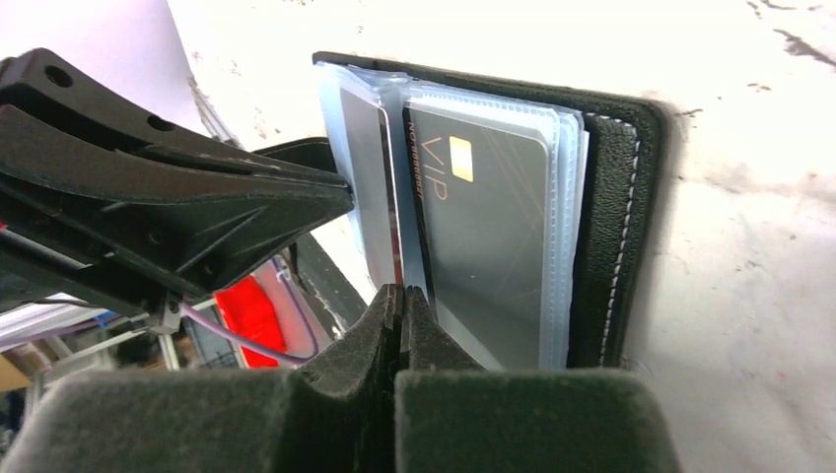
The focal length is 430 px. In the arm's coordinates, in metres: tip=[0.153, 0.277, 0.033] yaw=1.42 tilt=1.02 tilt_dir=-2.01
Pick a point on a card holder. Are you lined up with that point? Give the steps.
Card holder: pixel (625, 120)
Spot straight below the gripper: (433, 280)
Offset right in the image ≈ 0.054 m
Offset up in the image ≈ 0.074 m
Image right, in the arm's axes = (cos(yaw), sin(yaw)) = (cos(1.42), sin(1.42)) = (0.150, 0.989)
Image up, in the arm's axes = (-sin(yaw), cos(yaw)) = (-0.989, 0.150)
Move = offset right × image right + offset up × image up = 0.054 × (0.150, 0.989) + 0.074 × (-0.989, 0.150) = (-0.065, 0.065) m
Target = tip + move = (0.153, 0.277) + (-0.065, 0.065) = (0.088, 0.342) m
Length of the move = √((-0.065)² + 0.065²) = 0.092 m
Lined up (within 0.02 m)? 0.092 ≥ 0.02, so no
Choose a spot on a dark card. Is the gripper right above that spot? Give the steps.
Dark card: pixel (480, 165)
Spot straight below the gripper: (433, 280)
Offset right in the image ≈ 0.022 m
Offset up in the image ≈ 0.054 m
Image right, in the arm's axes = (cos(yaw), sin(yaw)) = (cos(1.42), sin(1.42)) = (0.150, 0.989)
Image up, in the arm's axes = (-sin(yaw), cos(yaw)) = (-0.989, 0.150)
Move = offset right × image right + offset up × image up = 0.022 × (0.150, 0.989) + 0.054 × (-0.989, 0.150) = (-0.050, 0.030) m
Target = tip + move = (0.153, 0.277) + (-0.050, 0.030) = (0.103, 0.307) m
Length of the move = √((-0.050)² + 0.030²) = 0.058 m
Lined up (within 0.02 m)? 0.058 ≥ 0.02, so no
